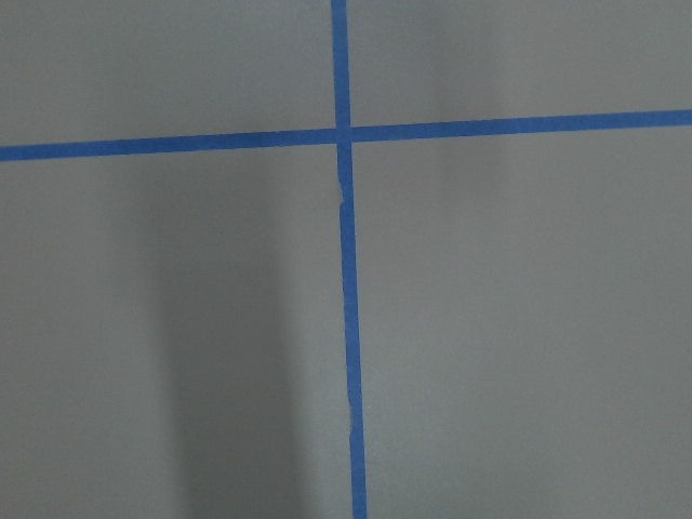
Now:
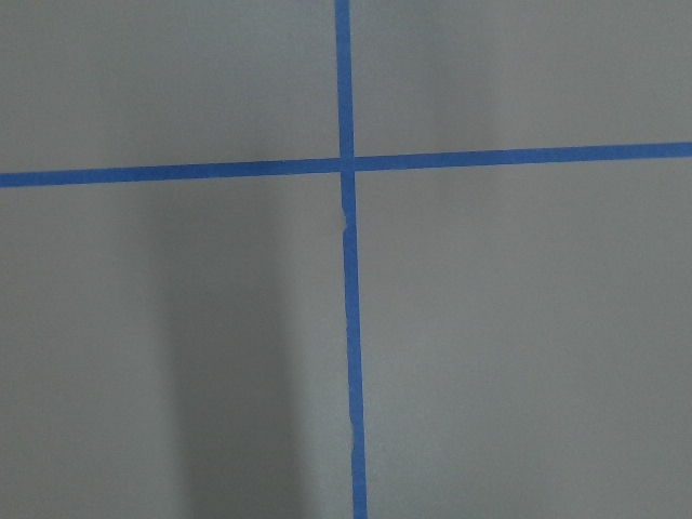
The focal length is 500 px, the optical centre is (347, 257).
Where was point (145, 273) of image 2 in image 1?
[136, 250]
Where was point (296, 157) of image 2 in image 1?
[291, 128]
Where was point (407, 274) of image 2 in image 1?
[406, 250]
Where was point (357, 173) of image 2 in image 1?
[354, 144]
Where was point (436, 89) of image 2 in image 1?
[437, 54]
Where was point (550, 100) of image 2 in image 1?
[558, 65]
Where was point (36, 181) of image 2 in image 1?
[23, 155]
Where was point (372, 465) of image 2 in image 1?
[371, 447]
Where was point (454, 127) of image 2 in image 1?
[456, 94]
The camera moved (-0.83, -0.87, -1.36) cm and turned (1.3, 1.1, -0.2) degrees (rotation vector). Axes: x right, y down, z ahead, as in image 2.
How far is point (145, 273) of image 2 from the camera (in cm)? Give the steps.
Same point in image 1: (136, 250)
Lens distortion: small
With the camera's turn undone = (136, 250) rotated by (-1.3, -1.1, 0.2) degrees = (125, 261)
Shift in x = 125 - 145 = -20 px
Pixels from centre = 125 - 347 = -222 px
Depth = (focal length * move right - pixels from centre * move ahead) / shift = (500 * (-0.83) - (-222) * (-1.36)) / (-20) = (-415 - 301.92) / (-20) = -716.92 / (-20) = 35.8 cm
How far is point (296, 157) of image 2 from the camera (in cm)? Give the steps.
Same point in image 1: (291, 128)
Lens distortion: small
With the camera's turn undone = (291, 128) rotated by (-1.3, -1.1, 0.2) degrees = (282, 140)
Shift in y = 140 - 157 = -17 px
Pixels from centre = 140 - 257 = -117 px
Depth = (focal length * move down - pixels from centre * move ahead) / shift = (500 * (-0.87) - (-117) * (-1.36)) / (-17) = (-435 - 159.12) / (-17) = -594.12 / (-17) = 34.9 cm
